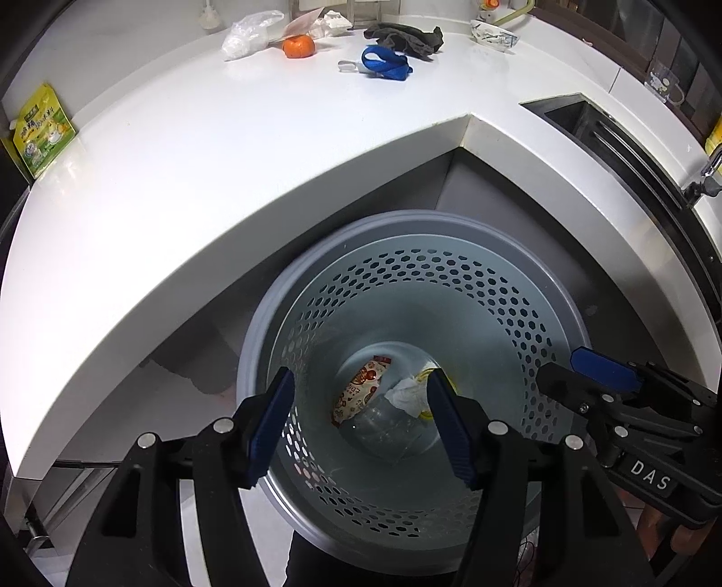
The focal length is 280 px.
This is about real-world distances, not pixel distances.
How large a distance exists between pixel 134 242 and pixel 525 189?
269 mm

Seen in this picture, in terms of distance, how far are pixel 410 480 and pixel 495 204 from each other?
12.20 inches

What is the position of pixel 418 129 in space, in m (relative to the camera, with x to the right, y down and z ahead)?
(0.036, -0.111, 0.150)

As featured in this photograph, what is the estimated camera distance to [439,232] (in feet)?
0.69

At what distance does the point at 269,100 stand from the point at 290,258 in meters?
0.13

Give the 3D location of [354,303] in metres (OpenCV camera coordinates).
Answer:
(-0.007, 0.001, 0.273)

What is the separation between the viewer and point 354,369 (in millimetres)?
387

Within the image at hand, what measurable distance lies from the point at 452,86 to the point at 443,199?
130mm

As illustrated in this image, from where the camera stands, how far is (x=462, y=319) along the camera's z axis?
301 mm

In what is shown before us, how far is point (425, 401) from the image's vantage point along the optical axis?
36.3cm

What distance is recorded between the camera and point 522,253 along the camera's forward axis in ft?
0.64

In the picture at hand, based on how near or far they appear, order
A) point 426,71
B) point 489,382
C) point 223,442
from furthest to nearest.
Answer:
point 489,382, point 426,71, point 223,442

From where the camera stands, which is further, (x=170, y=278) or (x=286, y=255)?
(x=286, y=255)

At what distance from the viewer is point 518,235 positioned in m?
0.23

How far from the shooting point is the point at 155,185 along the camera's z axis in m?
0.13

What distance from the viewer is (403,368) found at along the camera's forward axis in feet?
1.27

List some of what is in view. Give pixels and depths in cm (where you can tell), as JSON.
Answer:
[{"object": "white counter", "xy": [225, 158], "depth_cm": 13.3}, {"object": "dark cloth", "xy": [406, 35]}, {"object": "grey perforated trash bin", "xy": [505, 289], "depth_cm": 23.2}, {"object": "blue strap", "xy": [384, 61]}, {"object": "green-yellow packet", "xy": [43, 128]}, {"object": "crumpled white tissue", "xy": [408, 395], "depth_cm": 36.5}]

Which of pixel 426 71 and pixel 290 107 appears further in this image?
pixel 426 71
